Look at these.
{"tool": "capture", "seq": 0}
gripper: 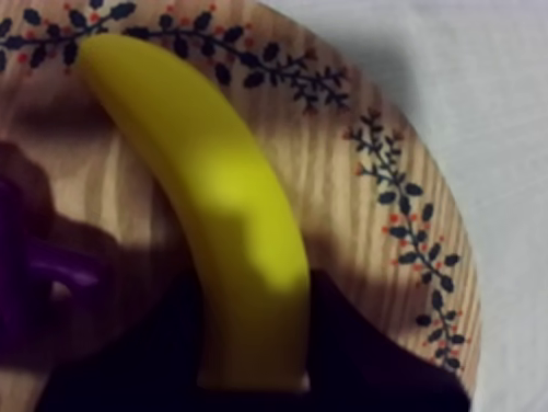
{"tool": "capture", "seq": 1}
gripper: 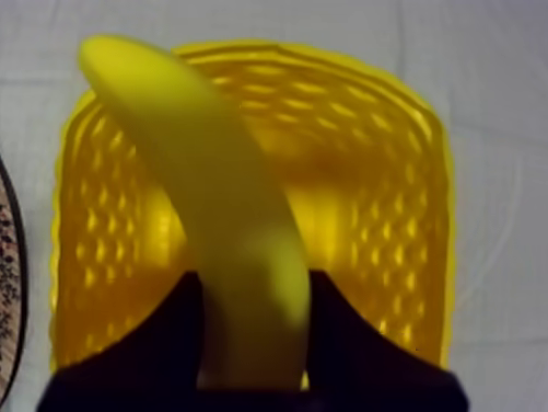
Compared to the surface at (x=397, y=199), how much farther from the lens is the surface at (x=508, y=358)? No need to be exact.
6cm
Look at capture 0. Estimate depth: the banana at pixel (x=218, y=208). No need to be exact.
10cm
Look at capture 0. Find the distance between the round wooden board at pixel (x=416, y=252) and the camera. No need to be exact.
15cm
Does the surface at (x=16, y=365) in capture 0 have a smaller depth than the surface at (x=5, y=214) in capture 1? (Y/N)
Y
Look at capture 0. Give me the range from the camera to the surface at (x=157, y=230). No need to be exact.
13cm
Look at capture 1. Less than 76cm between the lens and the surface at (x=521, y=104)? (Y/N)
Y
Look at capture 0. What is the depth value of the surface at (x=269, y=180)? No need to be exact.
11cm
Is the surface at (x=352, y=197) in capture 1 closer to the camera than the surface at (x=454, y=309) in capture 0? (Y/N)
N
